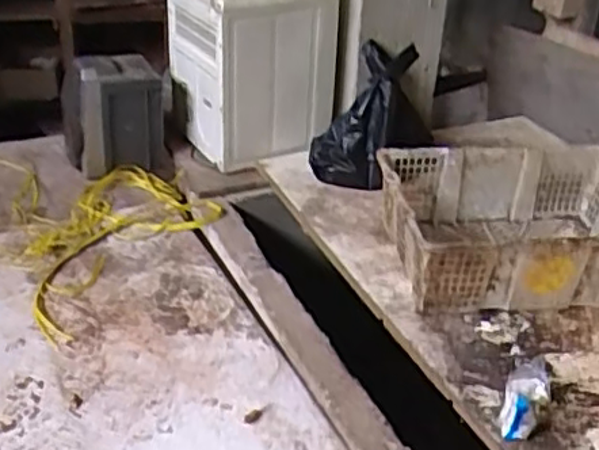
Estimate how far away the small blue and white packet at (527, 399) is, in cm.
113.6
